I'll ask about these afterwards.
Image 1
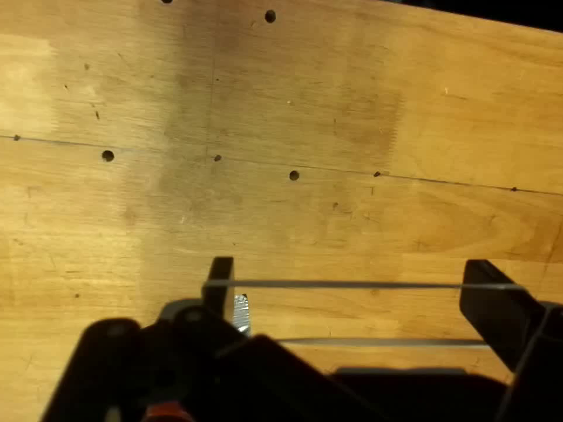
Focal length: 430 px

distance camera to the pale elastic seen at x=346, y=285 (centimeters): 43
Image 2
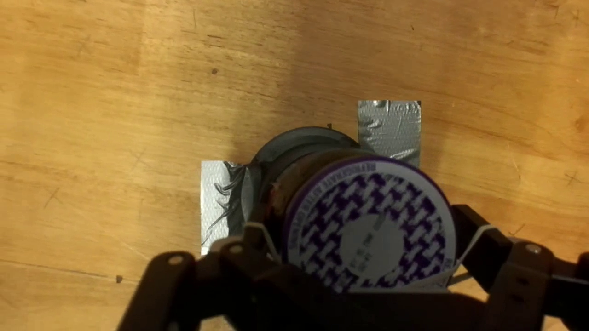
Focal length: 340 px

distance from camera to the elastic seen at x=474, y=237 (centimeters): 14
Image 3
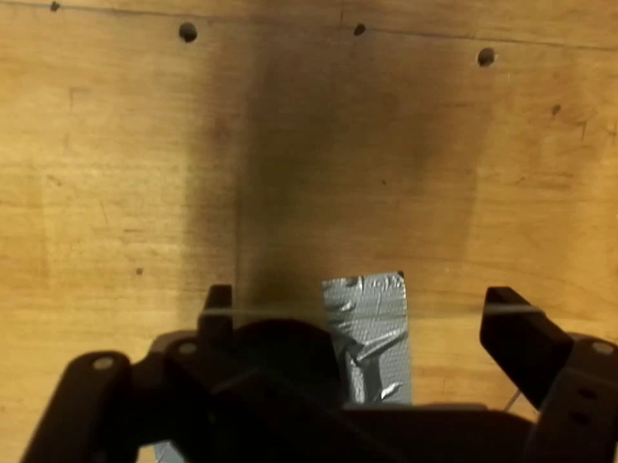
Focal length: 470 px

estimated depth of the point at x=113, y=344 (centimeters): 28
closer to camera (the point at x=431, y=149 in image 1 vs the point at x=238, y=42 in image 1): point at x=238, y=42 in image 1
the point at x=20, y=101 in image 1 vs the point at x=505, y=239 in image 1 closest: point at x=20, y=101 in image 1
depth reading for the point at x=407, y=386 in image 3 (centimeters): 30
